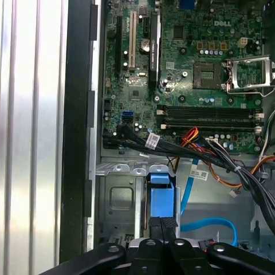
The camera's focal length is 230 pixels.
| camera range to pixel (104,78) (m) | 0.35 |
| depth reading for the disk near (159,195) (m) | 0.20 |
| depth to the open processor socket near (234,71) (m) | 0.34 |
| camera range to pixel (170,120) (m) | 0.33 |
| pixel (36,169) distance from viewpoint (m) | 0.37 |
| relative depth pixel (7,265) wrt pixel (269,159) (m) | 0.05 |
